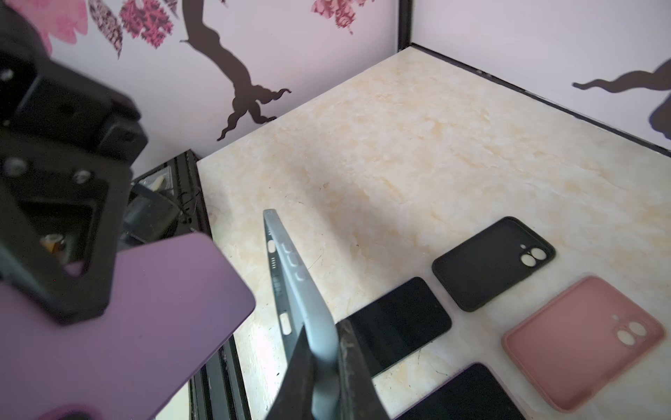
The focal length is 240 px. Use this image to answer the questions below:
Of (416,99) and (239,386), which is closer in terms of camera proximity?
(239,386)

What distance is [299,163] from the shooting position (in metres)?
0.532

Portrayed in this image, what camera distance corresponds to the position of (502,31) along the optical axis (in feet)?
1.711

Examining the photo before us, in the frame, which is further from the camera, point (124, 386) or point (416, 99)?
point (416, 99)

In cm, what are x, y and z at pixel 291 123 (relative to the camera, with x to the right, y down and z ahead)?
(-9.2, -19.0, 62.7)

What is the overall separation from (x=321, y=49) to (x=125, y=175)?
0.668 meters

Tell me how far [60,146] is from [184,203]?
46.5 centimetres

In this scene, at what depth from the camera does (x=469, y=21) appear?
0.571 metres

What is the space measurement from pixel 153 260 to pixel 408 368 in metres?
0.297

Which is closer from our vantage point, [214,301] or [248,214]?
[214,301]

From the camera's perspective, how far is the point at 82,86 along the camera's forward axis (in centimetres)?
11.3

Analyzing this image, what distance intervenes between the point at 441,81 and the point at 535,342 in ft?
1.767

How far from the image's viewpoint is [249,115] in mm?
688

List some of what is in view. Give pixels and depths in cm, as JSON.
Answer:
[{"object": "pink case", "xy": [581, 341], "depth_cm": 26.4}]

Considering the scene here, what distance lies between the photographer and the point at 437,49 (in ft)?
2.234

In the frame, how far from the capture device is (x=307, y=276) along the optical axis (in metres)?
0.104

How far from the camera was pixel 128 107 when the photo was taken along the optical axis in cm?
13.2

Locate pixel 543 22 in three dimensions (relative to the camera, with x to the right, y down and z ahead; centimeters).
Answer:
(42.5, -32.1, 45.7)
